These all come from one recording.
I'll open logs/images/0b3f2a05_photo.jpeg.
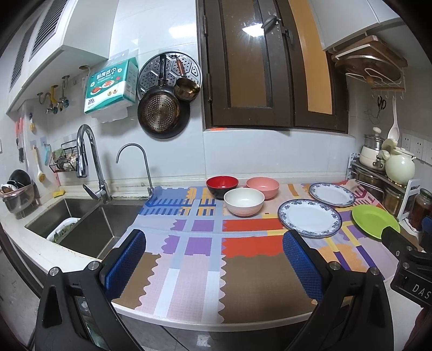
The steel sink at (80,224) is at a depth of 0.510 metres.
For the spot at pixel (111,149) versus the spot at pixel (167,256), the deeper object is the spot at pixel (111,149).
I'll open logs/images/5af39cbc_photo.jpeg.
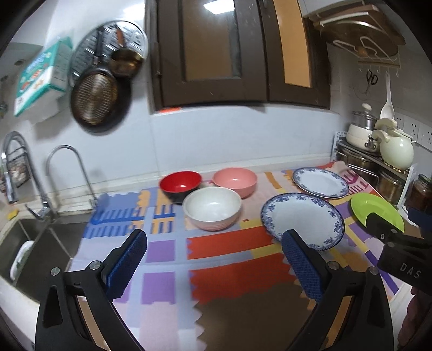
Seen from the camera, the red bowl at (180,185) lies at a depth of 0.492 metres.
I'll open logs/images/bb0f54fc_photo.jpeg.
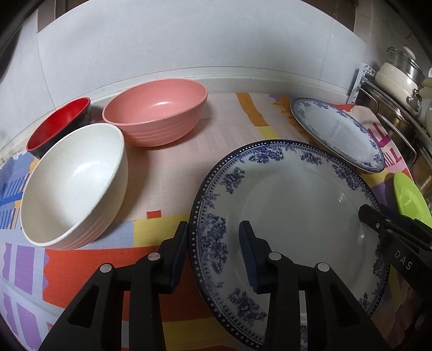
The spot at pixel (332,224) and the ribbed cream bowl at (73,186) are 0.272 metres apart.
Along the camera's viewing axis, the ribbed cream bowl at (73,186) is 0.134 metres out.
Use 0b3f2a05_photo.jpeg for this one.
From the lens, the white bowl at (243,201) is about 0.559 metres away.
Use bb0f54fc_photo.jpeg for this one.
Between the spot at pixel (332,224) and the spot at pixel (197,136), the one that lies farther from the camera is the spot at pixel (197,136).
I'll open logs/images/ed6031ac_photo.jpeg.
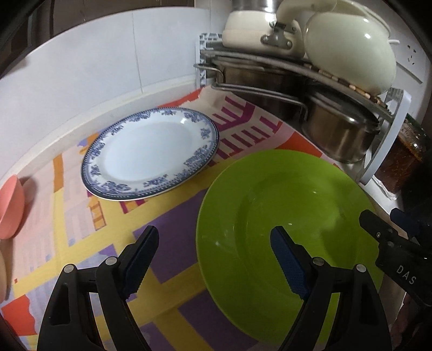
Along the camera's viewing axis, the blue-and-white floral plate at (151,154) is 0.219 metres out.
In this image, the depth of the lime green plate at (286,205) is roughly 0.167 metres.
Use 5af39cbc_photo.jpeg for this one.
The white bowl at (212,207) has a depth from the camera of 0.413 metres.
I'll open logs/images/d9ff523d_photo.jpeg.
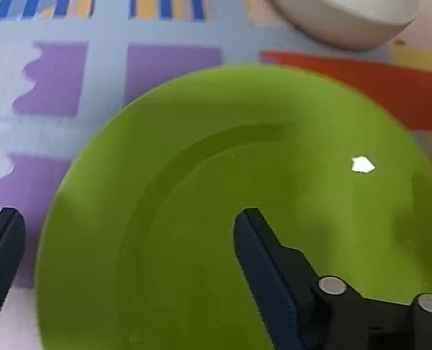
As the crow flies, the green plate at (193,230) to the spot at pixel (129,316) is 0.048 metres.
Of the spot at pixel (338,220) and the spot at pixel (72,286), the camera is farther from the spot at pixel (338,220).
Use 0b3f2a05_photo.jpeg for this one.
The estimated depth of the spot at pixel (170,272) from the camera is 0.314 metres.
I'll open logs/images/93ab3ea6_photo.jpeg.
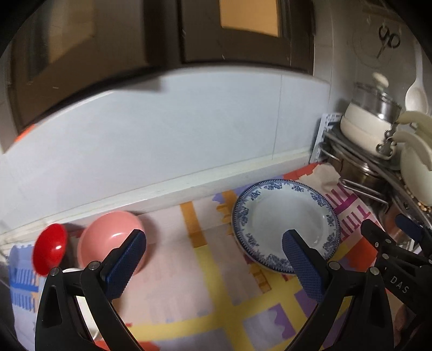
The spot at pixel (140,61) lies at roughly 0.138 metres from the camera.
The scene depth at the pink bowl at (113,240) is 0.246 metres.
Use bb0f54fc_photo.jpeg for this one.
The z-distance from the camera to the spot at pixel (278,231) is 0.125 metres.
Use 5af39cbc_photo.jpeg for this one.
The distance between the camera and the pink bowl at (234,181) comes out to 0.510 metres.
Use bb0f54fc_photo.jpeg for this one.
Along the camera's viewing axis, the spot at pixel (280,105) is 0.261 metres out.
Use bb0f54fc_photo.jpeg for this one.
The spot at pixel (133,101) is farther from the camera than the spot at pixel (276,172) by 0.036 metres.
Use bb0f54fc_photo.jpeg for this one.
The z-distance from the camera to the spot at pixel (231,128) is 0.212 metres.
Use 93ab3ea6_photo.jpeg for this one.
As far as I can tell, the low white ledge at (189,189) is 0.316 metres from the camera.
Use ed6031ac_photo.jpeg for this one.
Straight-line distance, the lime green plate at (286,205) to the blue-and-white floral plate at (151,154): 0.186 metres.
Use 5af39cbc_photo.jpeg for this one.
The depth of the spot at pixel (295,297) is 0.198 metres.
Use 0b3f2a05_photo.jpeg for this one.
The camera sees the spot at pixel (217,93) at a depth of 0.631 metres.
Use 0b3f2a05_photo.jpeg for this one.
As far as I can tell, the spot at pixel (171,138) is 0.660 metres from the camera.
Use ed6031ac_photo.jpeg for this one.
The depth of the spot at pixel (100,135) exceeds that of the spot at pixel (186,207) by 0.075 metres.
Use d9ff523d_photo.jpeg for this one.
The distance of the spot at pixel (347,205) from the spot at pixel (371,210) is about 0.014 metres.
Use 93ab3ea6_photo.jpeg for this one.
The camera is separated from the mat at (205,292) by 0.202 metres.
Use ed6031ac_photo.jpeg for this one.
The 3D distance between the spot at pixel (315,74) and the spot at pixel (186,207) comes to 0.234 metres.
